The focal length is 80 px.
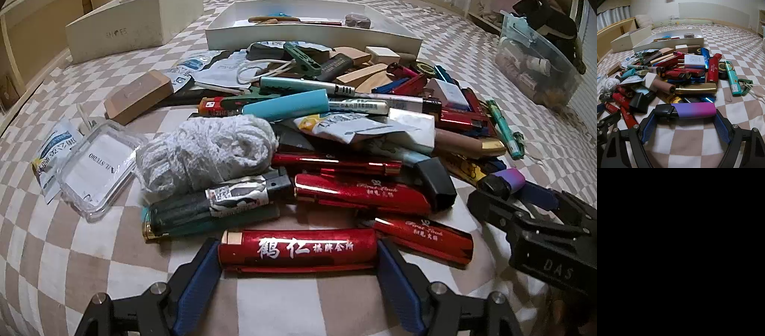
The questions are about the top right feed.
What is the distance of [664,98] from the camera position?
0.458 feet

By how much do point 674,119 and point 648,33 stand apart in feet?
2.324

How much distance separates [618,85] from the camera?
0.162 metres

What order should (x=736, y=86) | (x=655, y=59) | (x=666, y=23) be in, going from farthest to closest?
(x=666, y=23) → (x=655, y=59) → (x=736, y=86)

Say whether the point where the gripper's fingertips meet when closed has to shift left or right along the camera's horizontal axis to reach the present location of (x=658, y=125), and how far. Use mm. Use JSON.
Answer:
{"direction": "left", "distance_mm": 43}

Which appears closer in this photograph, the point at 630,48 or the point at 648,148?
the point at 648,148

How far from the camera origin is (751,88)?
12.2 centimetres

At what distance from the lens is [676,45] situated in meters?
0.260

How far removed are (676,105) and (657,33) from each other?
1.833 feet

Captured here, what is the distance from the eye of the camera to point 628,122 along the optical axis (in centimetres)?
9.9

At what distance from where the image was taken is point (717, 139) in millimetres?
77

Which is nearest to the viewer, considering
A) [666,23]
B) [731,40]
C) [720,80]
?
[720,80]

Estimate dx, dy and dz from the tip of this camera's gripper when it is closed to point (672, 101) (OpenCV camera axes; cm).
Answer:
(-2.2, -1.7, 0.1)

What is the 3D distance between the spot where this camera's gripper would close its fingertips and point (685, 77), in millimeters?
55

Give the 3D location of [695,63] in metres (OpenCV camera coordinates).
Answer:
(0.030, -0.044, 0.165)

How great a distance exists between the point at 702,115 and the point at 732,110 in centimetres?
5.7

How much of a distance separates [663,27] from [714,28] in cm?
66.8

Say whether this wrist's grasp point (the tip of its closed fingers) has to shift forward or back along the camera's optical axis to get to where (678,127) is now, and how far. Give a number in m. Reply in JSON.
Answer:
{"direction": "back", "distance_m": 0.028}

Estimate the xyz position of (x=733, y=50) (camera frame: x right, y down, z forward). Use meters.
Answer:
(0.221, -0.152, 0.268)

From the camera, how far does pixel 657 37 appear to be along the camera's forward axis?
493 millimetres

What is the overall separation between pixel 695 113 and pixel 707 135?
3.5 centimetres

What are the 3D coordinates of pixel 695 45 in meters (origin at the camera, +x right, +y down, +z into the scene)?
(0.047, -0.135, 0.253)

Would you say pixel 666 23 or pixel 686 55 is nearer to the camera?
pixel 686 55

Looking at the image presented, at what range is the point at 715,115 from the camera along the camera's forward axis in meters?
0.092

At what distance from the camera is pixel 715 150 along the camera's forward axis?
0.066m

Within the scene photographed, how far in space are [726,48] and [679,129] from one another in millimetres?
340

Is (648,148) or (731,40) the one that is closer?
(648,148)
